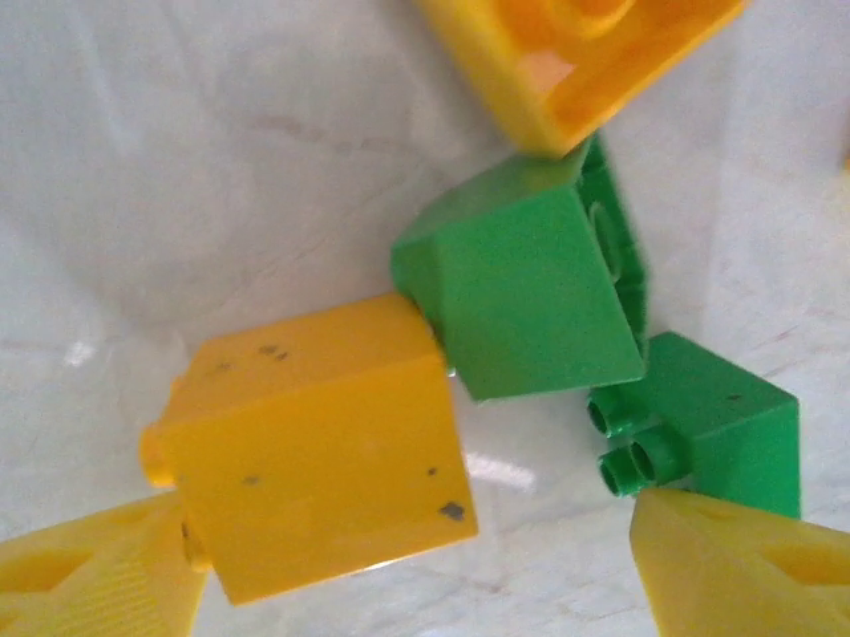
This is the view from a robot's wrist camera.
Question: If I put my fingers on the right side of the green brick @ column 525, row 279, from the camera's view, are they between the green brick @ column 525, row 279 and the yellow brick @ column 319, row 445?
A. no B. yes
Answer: A

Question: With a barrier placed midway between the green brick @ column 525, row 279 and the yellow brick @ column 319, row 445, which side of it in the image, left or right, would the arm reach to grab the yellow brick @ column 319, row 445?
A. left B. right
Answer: A

